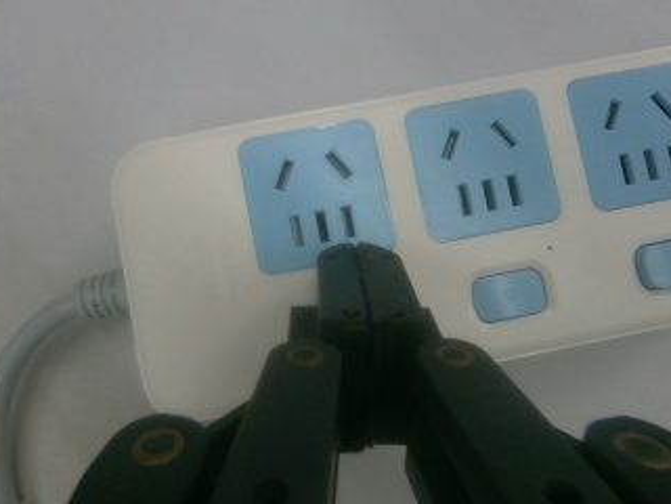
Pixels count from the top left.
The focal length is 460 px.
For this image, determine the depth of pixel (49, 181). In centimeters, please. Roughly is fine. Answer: Approx. 14 cm
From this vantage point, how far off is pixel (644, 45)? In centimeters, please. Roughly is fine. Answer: Approx. 15 cm
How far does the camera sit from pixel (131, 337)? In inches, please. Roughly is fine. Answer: Approx. 5 in
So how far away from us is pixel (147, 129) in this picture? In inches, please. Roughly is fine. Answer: Approx. 6 in
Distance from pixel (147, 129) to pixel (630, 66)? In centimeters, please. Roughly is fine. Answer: Approx. 14 cm
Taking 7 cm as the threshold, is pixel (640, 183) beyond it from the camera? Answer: Yes
